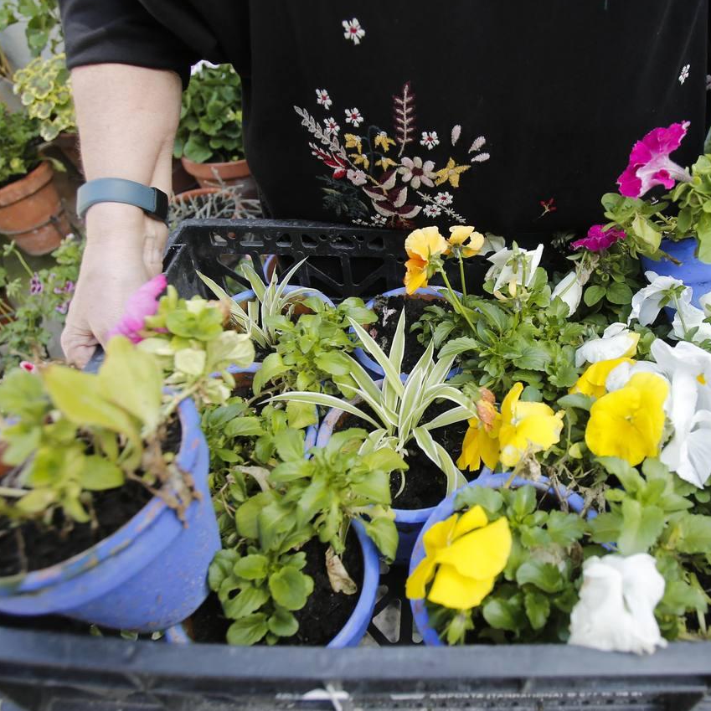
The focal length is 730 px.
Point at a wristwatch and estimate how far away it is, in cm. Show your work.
Position in the image: (122, 196)
Edge pixels: (77, 191), (166, 201)
Size in pixels = sqrt((166 - 77)**2 + (201 - 191)**2) = 90 px
Actual size ~ 6.2 cm
Distance from the camera = focal length * actual size / size in pixels = 730 * 6.2 / 90 = 50.3 cm
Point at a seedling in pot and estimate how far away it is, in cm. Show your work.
Position in the image: (296, 524)
Edge pixels: (226, 637), (366, 434)
Size in pixels = sqrt((366 - 226)**2 + (637 - 434)**2) = 247 px
Actual size ~ 13.5 cm
Distance from the camera = focal length * actual size / size in pixels = 730 * 13.5 / 247 = 39.9 cm
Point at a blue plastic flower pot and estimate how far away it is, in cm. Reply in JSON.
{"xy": [117, 563], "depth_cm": 30.9}
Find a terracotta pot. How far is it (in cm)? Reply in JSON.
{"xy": [25, 211], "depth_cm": 117.9}
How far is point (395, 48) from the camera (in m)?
0.489
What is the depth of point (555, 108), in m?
0.510
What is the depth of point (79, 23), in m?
0.489
